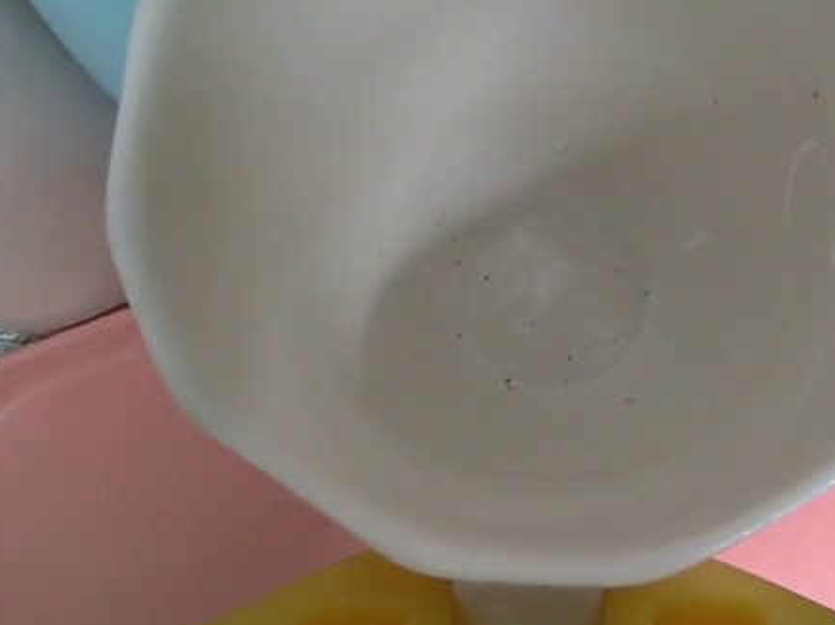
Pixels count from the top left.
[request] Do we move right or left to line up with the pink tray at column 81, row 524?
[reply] Left.
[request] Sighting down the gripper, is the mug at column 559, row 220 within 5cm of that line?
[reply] Yes.
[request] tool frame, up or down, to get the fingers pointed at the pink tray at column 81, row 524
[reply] Down.
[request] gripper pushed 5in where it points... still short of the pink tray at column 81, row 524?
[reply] No.
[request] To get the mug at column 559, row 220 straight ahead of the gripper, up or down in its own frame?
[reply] Up.
